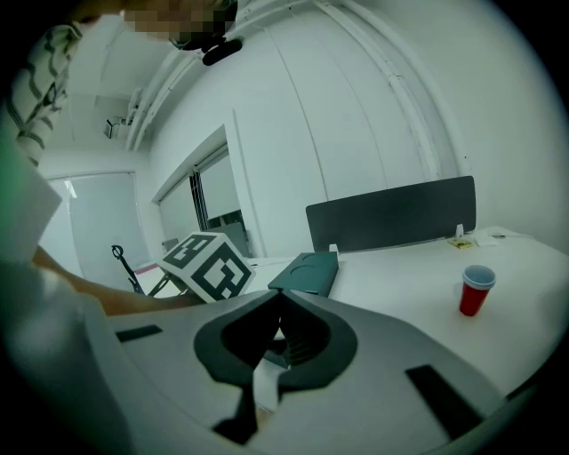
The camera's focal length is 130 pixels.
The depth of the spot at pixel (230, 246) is 0.142 m.
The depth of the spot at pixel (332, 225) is 0.575 m.
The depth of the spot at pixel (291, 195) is 0.748 m.
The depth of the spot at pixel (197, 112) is 0.959 m.
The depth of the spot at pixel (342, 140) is 0.578 m.
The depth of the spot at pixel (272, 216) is 0.825 m.
